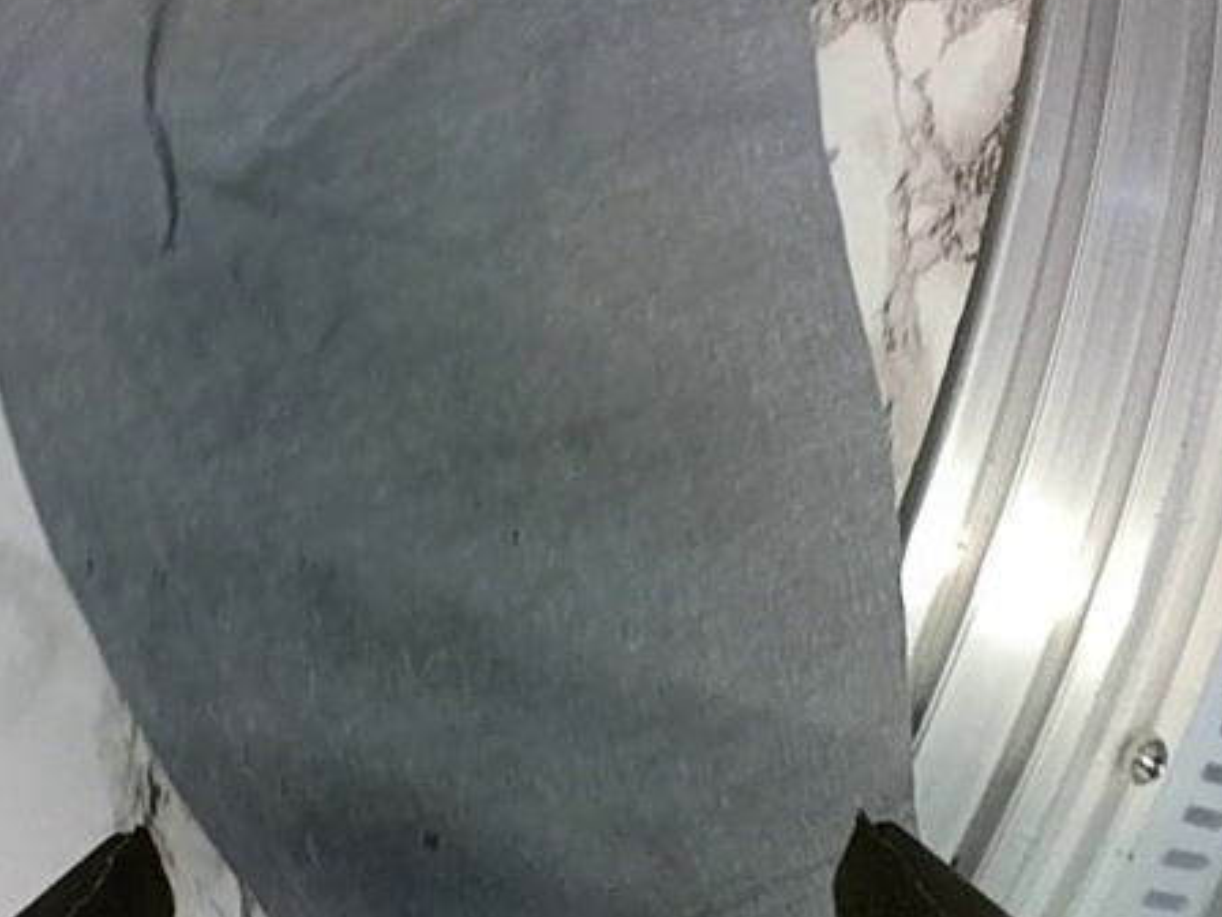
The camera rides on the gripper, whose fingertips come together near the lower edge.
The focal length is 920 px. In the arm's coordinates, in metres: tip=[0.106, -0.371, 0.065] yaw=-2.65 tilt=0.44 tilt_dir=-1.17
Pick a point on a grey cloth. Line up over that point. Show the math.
Grey cloth: at (358, 148)
Going straight down, the gripper lands at: (490, 731)
Error right in the image ≈ -0.020 m
Error up in the image ≈ 0.096 m
Image right, in the arm's axes = (cos(yaw), sin(yaw)) = (cos(-2.65), sin(-2.65)) = (-0.882, -0.472)
Image up, in the arm's axes = (-sin(yaw), cos(yaw)) = (0.472, -0.882)
Move = error right × image right + error up × image up = -0.020 × (-0.882, -0.472) + 0.096 × (0.472, -0.882) = (0.063, -0.075) m
Target = tip + move = (0.106, -0.371) + (0.063, -0.075) = (0.169, -0.446) m
Length of the move = √(0.063² + (-0.075)²) = 0.098 m
Already lined up (within 0.02 m)? 0.098 ≥ 0.02, so no
